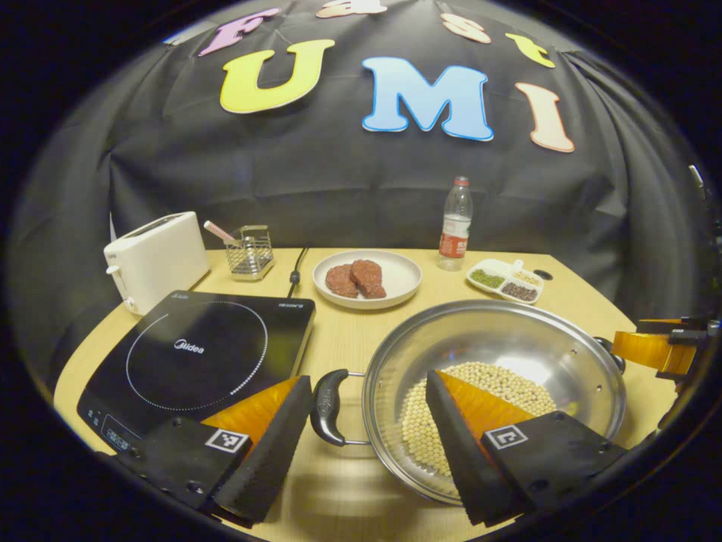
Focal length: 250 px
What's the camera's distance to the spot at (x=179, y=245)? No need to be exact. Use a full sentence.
In this image, the depth of the spot at (x=179, y=245) is roughly 41 centimeters.
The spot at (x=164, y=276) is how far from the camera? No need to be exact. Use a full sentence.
Relative to the camera, the spot at (x=164, y=276) sits at a depth of 36 centimeters.
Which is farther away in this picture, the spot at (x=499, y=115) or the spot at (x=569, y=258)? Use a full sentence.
In this photo, of the spot at (x=499, y=115) and the spot at (x=569, y=258), the more distant one is the spot at (x=569, y=258).
